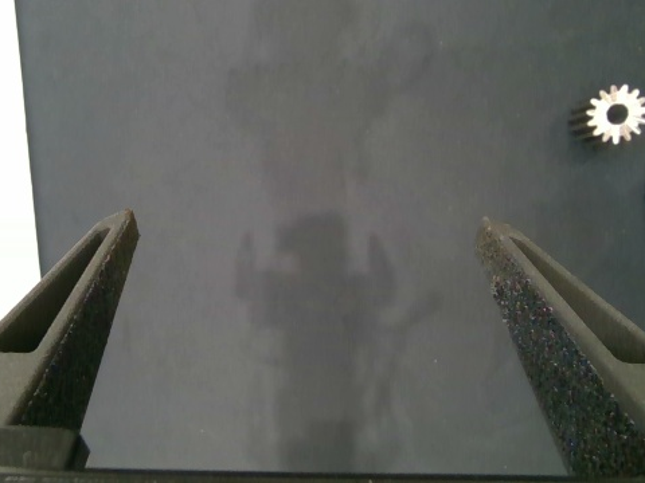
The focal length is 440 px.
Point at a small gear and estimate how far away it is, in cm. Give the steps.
Position in the image: (609, 118)
Endpoints: (596, 98), (629, 140)
Span in the image = sqrt((629 - 596)^2 + (140 - 98)^2) = 53 px
True span ≈ 3.9 cm
Distance = focal length * true span / span in the image = 440 * 3.9 / 53 = 32.4 cm
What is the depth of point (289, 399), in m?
0.389
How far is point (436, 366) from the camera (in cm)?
37.2
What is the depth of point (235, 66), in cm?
36.8
